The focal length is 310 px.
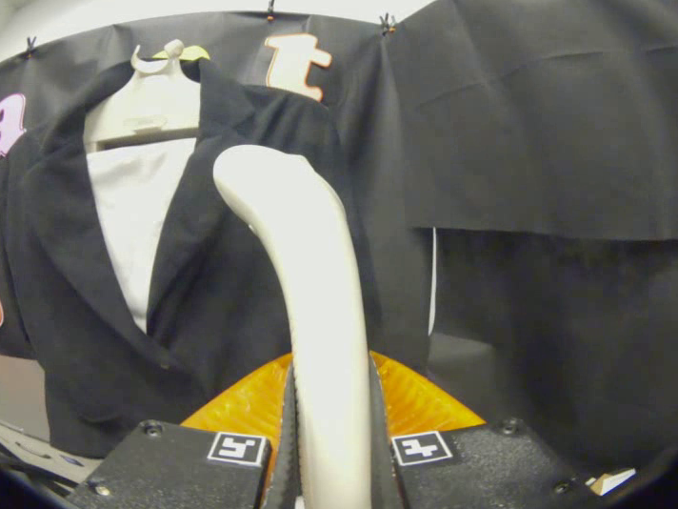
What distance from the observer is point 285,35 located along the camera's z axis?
0.669m

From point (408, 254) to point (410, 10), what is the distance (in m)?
0.935

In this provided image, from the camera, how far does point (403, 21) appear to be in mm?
669

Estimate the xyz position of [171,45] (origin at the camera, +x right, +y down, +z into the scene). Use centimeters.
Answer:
(-19.8, -27.5, 23.2)

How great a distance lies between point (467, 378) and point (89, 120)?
107.1cm

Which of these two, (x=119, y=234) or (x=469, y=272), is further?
(x=469, y=272)

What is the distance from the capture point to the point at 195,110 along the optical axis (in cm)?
24.8

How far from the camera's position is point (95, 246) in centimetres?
19.9

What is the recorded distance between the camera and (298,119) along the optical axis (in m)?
0.287

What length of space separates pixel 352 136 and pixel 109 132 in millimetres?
726

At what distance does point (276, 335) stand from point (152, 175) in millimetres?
207

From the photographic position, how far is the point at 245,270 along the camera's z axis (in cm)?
26.7

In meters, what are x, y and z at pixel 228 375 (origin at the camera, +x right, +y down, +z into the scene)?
(-0.108, 0.138, 0.266)

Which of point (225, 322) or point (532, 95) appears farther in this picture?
point (532, 95)

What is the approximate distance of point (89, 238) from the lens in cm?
19.5

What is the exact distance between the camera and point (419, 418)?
0.086 metres

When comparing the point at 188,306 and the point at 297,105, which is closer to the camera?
the point at 188,306

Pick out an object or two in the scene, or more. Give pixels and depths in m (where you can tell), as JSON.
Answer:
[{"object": "black cloth", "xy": [576, 125], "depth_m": 0.349}, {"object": "jacket", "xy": [214, 267], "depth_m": 0.255}, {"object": "steamer handle", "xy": [314, 286]}]
